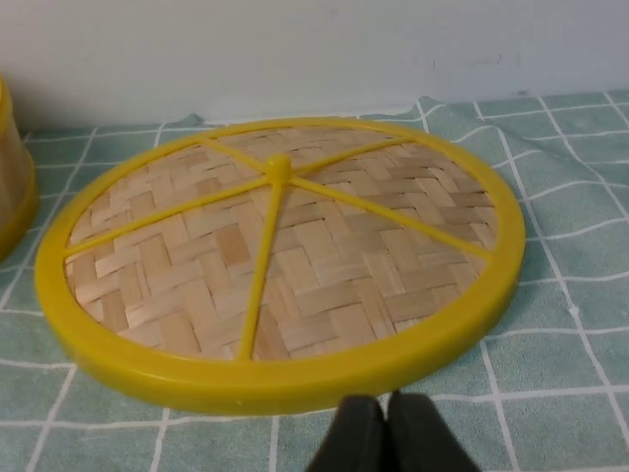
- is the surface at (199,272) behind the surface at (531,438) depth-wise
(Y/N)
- Y
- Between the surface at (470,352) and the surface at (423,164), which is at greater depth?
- The surface at (423,164)
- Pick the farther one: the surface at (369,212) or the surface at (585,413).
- The surface at (369,212)
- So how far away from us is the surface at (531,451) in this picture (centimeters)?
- About 28.2 cm
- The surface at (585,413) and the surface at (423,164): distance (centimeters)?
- About 18.1 cm
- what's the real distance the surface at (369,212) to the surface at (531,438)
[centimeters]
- About 14.4 cm
